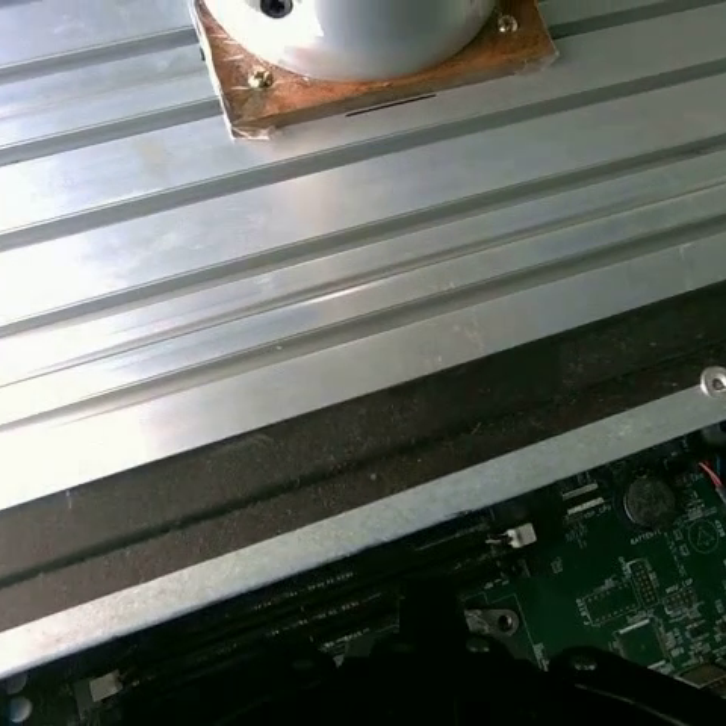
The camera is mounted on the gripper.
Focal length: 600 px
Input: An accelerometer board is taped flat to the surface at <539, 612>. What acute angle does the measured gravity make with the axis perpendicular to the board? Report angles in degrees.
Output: 1 deg.
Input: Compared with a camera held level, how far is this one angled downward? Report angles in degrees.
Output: 78 deg.
